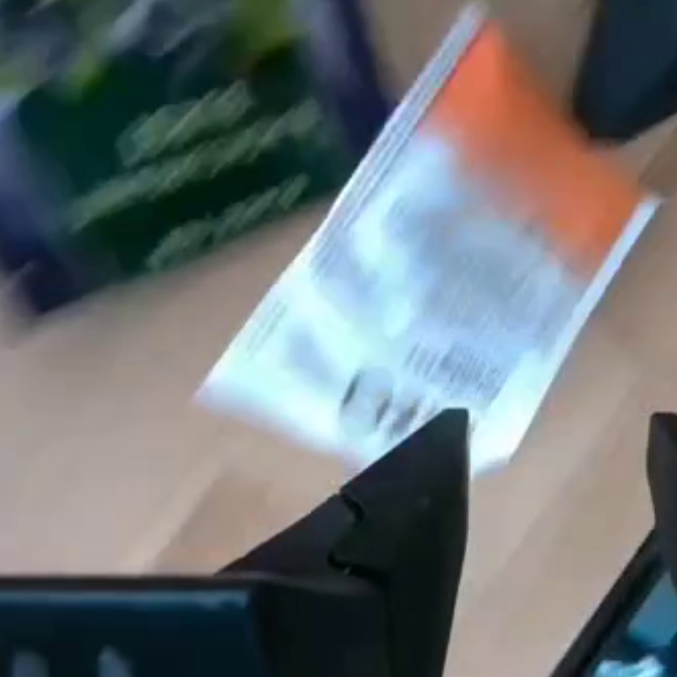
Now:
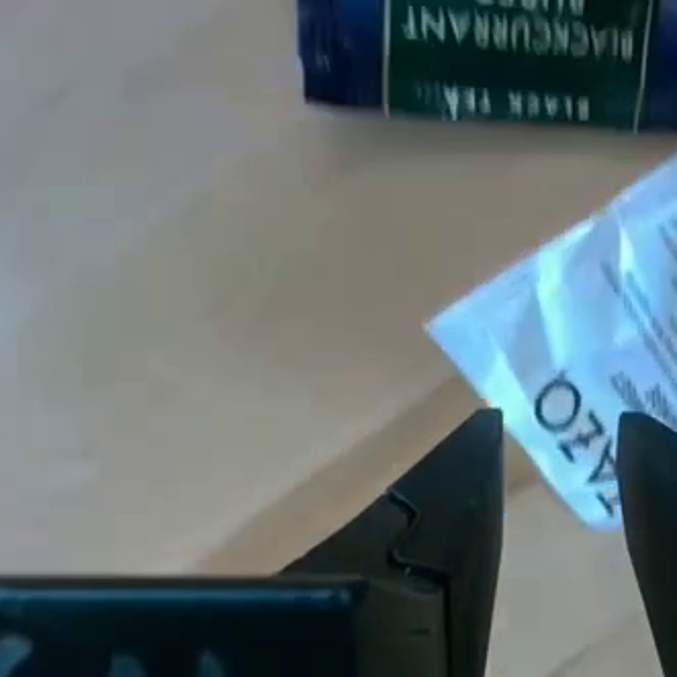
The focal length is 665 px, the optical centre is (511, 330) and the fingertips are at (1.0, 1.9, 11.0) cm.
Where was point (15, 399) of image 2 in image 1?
out of view
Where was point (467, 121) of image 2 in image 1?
[177, 267]
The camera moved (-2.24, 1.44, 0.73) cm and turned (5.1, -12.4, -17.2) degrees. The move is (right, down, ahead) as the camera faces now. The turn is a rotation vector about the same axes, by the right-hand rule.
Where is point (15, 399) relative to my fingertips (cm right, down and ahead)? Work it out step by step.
Match in image 1: out of view, so can't triangulate
Depth: about 9.5 cm
Right of the camera = (x - centre x) * depth / focal length = (15 - 511) * 9.5 / 665 = -7.1 cm
Down from the camera = (y - centre y) * depth / focal length = (399 - 330) * 9.5 / 665 = 1.0 cm
From the fingertips = (right, down, depth) - fingertips = (-7.1, 1.0, 9.5) - (1.0, 1.9, 11.0) = (-8.1, -0.9, -1.5) cm
If I closed now, would that point be between the fingertips? no
